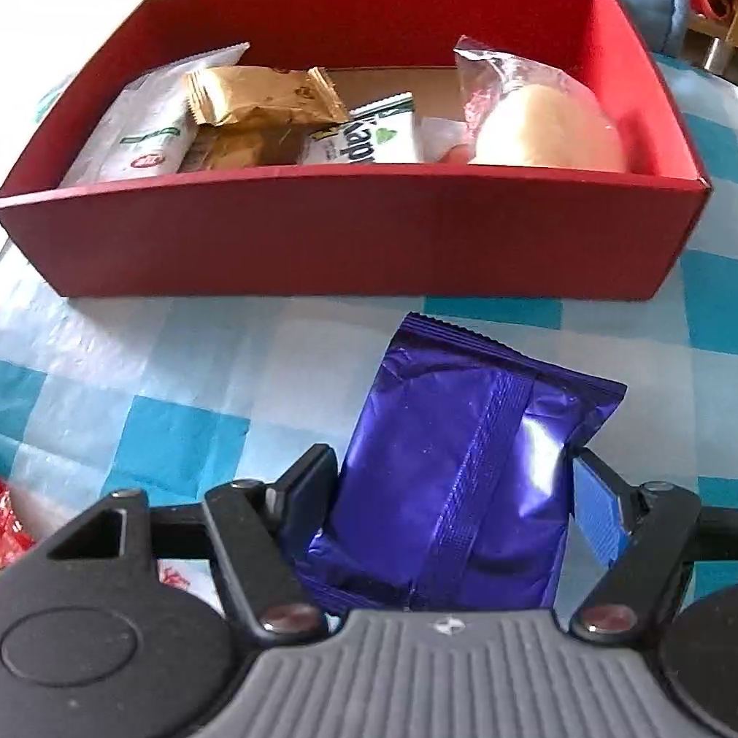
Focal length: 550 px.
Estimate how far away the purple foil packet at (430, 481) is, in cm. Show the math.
Actual span ~ 5.7 cm
Endpoints: (347, 452), (566, 529)
Span in the image = sqrt((566 - 347)**2 + (529 - 452)**2) = 232 px
Distance from the camera = focal length * actual span / span in the image = 550 * 5.7 / 232 = 13.5 cm
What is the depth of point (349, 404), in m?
0.198
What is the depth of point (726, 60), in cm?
74.2
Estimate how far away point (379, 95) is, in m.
0.291
